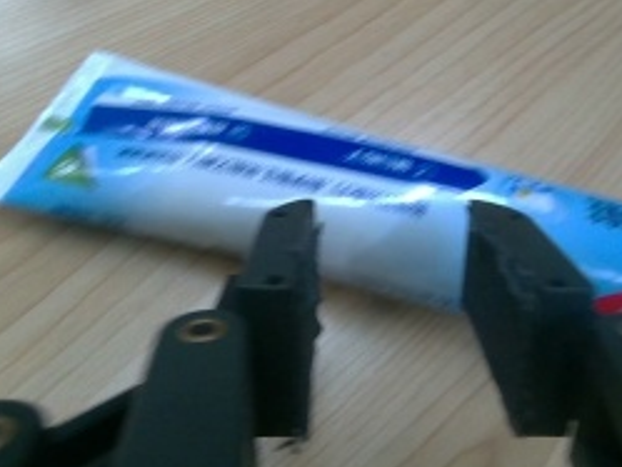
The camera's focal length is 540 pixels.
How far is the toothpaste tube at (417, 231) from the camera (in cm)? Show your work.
True span ~ 3.5 cm
Opposite edges: (402, 298), (435, 157)
Span in pixels = sqrt((435 - 402)**2 + (298 - 157)**2) = 145 px
Distance = focal length * true span / span in pixels = 540 * 3.5 / 145 = 13.0 cm
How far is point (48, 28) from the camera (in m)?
0.178
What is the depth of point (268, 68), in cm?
18.0
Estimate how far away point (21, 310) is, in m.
0.134
